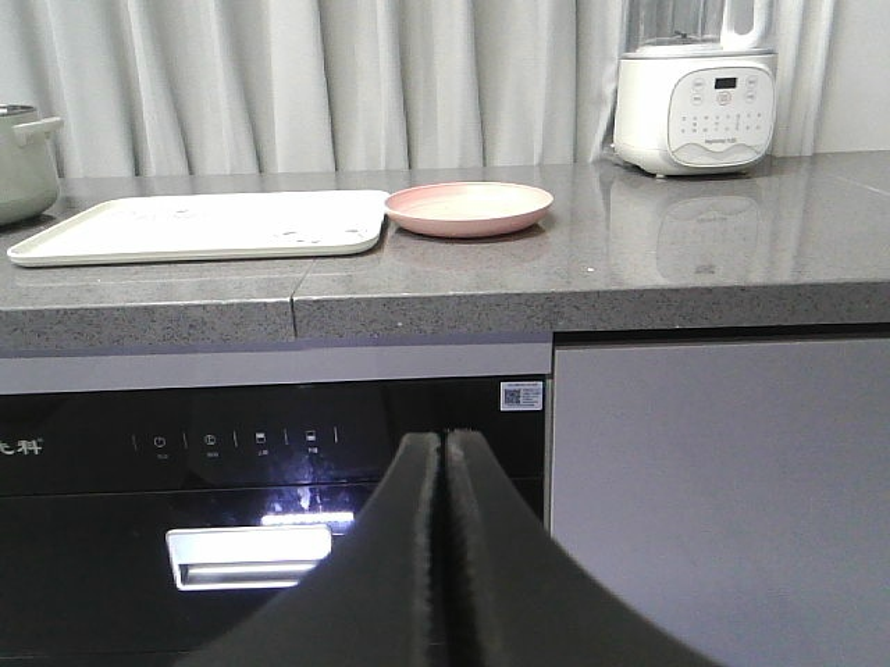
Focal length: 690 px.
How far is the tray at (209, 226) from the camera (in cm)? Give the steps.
Physical size ≈ 37.3 cm
Edge pixels: (37, 234), (382, 220)
Size in the image = √((382 - 37)² + (234 - 220)²) = 345 px
Distance from the camera = focal length × physical size / size in the image = 690 × 37.3 / 345 = 74.6 cm
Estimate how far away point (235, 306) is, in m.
0.587
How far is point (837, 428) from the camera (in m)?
0.642
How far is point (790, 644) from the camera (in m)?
0.744
